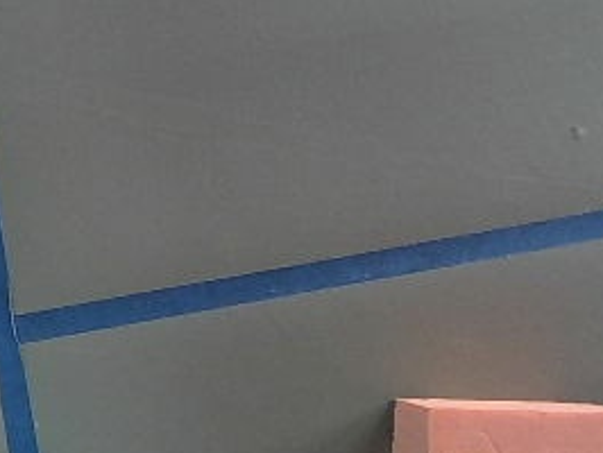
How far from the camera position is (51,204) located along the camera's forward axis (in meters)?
0.356

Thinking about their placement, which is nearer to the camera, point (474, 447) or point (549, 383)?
point (474, 447)

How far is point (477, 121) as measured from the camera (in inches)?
14.74

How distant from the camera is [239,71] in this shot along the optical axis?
0.367 m

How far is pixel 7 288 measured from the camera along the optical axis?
1.152ft

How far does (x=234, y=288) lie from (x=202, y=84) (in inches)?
2.82

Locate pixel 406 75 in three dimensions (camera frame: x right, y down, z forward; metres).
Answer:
(0.036, -0.052, 0.373)

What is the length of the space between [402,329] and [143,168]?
104 millimetres

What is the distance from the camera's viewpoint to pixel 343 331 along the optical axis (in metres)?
0.362

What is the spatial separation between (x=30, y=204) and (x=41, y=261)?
0.020 m

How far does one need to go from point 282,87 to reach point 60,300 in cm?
10.6

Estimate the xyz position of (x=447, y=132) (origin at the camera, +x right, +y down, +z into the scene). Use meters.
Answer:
(0.050, -0.032, 0.373)

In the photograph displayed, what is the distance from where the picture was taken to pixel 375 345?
36.3 cm

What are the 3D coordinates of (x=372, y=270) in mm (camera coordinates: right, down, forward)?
(24, 15, 365)

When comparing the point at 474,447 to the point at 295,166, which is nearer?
the point at 474,447

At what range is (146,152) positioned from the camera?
36.1 centimetres

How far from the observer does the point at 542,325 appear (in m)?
0.369

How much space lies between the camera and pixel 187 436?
1.157 ft

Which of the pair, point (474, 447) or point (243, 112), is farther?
point (243, 112)

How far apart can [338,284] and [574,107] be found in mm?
103

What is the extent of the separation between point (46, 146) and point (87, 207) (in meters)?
0.025
